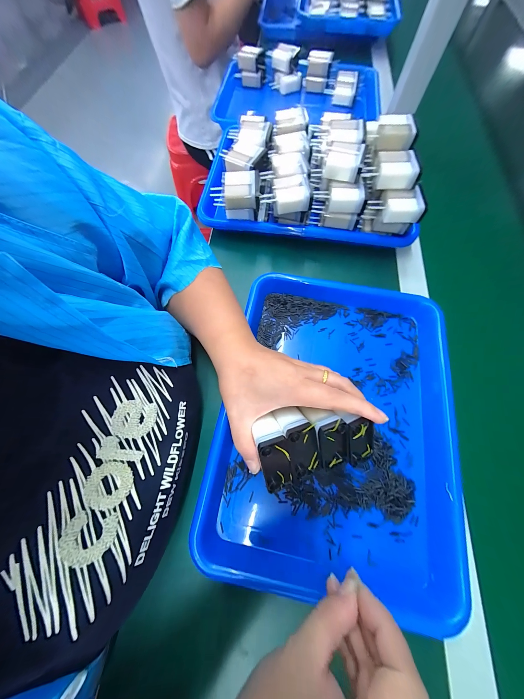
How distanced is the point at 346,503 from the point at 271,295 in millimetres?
263

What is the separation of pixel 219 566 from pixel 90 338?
221 mm

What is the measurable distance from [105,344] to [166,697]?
0.301m

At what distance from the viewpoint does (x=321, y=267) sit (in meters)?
0.362

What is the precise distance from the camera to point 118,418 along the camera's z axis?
0.542ft

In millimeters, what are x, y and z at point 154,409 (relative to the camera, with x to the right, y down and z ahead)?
(-89, 49, 183)

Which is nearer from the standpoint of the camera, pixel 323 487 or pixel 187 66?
pixel 323 487

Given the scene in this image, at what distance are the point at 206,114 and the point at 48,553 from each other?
1.053 metres

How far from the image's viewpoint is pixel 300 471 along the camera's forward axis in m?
0.179

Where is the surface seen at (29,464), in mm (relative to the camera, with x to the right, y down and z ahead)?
(-147, 73, 142)

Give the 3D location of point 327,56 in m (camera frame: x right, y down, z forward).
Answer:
(0.135, -0.609, 0.465)

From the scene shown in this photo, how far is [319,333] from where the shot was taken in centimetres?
30.1

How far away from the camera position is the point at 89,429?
0.159 m

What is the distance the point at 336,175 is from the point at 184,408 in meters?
0.340

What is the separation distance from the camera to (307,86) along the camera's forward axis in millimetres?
498

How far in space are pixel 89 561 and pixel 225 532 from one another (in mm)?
122

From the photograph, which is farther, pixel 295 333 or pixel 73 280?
pixel 295 333

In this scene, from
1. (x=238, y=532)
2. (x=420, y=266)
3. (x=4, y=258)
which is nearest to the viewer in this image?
(x=4, y=258)

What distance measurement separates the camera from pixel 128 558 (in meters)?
0.156

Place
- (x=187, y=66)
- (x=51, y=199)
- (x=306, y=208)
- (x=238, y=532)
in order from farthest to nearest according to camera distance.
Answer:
(x=187, y=66), (x=306, y=208), (x=238, y=532), (x=51, y=199)

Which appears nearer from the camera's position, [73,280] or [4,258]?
[4,258]

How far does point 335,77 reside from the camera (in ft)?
1.580

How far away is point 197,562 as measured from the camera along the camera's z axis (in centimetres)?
20.0
